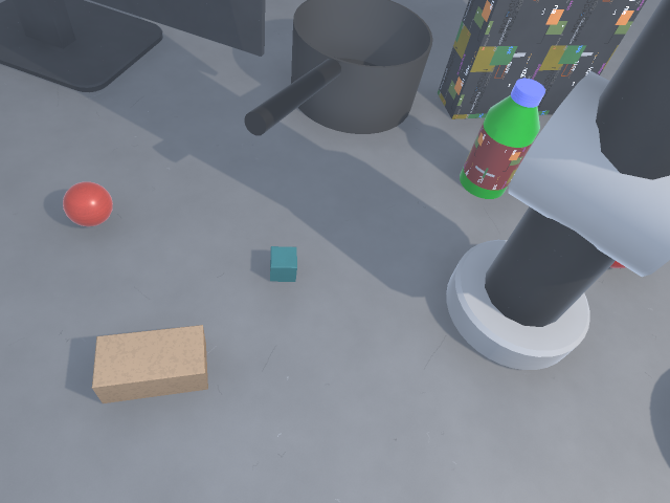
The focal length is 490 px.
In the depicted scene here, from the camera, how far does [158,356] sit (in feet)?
1.234

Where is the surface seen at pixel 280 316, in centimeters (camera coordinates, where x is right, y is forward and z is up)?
(-5.0, 44.9, -6.0)

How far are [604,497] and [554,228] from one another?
0.219 m

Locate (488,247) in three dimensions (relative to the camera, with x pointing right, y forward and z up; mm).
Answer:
(151, 485, 4)

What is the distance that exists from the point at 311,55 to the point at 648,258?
405 mm

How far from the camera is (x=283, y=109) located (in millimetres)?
448

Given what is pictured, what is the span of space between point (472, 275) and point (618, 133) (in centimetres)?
20.0

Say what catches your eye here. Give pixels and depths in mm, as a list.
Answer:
- bottle [503, 140]: 513 mm
- pot [352, 85]: 562 mm
- ball [87, 203]: 452 mm
- block [283, 264]: 454 mm

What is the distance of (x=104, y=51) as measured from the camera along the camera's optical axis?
0.638 m

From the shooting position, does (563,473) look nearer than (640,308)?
Yes

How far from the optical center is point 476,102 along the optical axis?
64.7 cm

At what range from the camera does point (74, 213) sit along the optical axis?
452 millimetres

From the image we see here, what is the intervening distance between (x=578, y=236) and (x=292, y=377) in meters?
0.247

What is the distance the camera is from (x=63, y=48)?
2.069ft

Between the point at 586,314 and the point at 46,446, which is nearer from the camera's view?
the point at 46,446

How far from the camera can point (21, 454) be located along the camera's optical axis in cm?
35.5

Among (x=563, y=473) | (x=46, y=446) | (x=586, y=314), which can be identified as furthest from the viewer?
(x=586, y=314)

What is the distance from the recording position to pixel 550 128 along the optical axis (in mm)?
313
